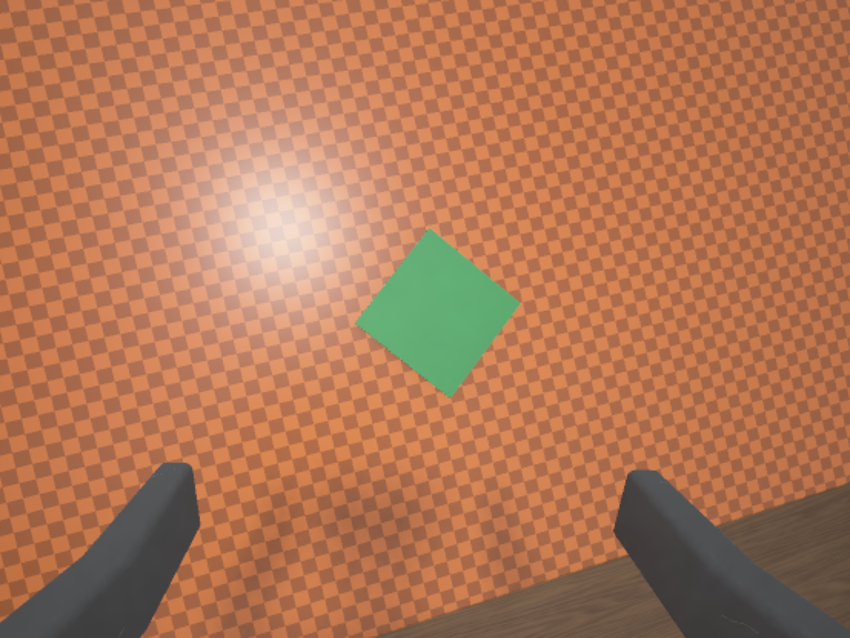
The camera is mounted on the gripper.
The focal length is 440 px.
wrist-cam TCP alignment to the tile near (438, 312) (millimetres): right 30; up 0
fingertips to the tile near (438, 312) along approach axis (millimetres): 169
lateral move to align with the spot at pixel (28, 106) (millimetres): left 205
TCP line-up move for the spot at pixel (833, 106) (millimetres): right 322; up 128
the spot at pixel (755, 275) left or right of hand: right
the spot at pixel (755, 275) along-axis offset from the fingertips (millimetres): 209
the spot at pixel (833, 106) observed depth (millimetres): 317
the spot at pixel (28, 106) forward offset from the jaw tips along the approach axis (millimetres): 184
